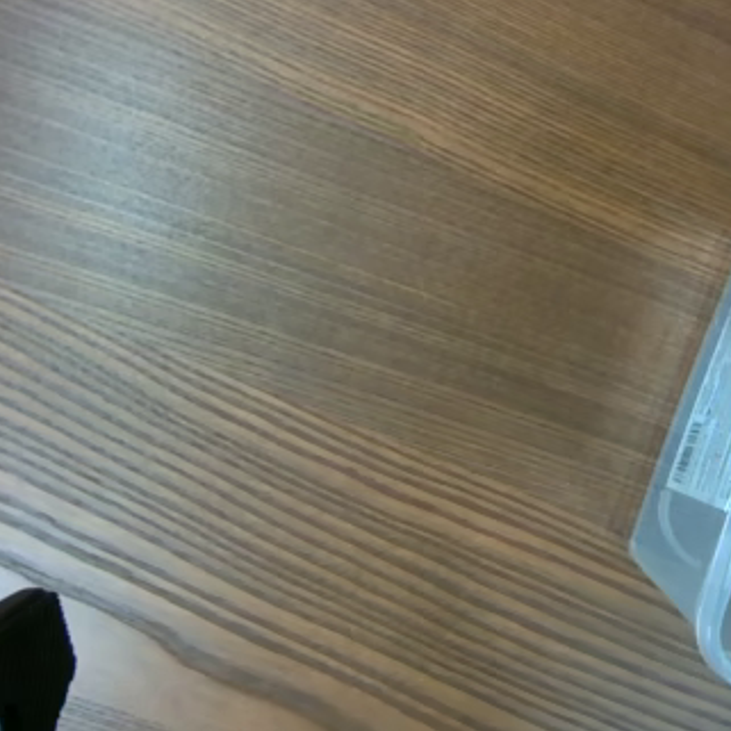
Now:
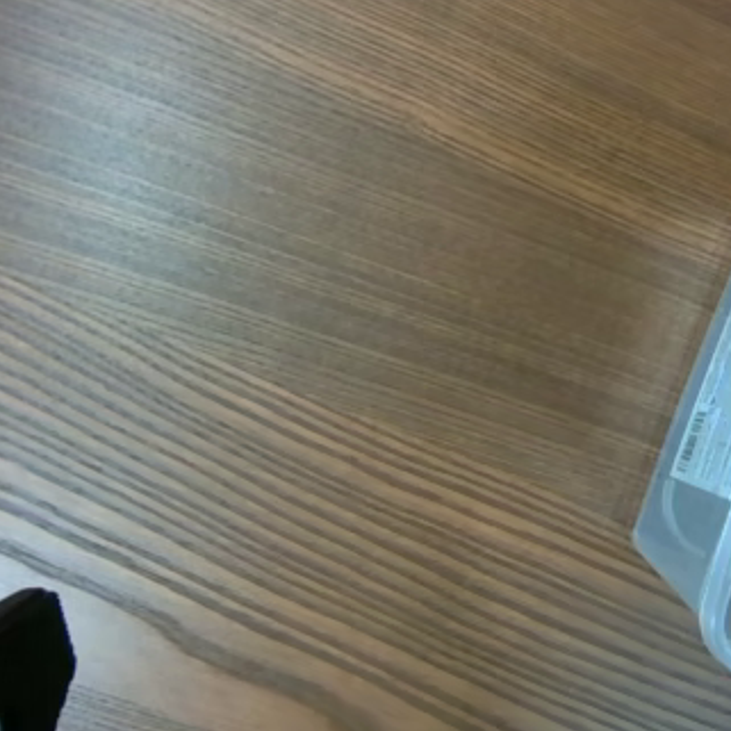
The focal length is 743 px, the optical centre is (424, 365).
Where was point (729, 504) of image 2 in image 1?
[725, 515]
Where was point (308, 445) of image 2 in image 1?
[306, 456]
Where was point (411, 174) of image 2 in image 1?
[408, 186]
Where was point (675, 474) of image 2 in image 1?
[671, 485]
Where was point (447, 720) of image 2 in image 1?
out of view
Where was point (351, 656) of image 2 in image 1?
[349, 668]
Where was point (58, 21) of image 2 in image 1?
[57, 36]
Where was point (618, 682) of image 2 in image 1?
[615, 692]
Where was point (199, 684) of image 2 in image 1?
[196, 696]
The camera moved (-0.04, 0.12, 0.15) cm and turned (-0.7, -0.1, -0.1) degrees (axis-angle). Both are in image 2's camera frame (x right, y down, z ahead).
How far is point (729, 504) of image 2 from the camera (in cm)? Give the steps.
Same point in image 1: (725, 515)
Lens distortion: small
Corrected for the turn = (725, 515) rotated by (0.7, 0.1, 0.1) degrees = (726, 506)
Disparity in x = 726 − 729 = -3 px, too small to triangulate
Estimated depth ≈ 23.8 cm
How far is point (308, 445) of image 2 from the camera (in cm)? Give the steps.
Same point in image 1: (306, 456)
Lens distortion: small
Corrected for the turn = (306, 456) rotated by (0.7, 0.1, 0.1) degrees = (307, 447)
Disparity in y = 447 − 445 = 2 px, too small to triangulate
Estimated depth ≈ 31.5 cm
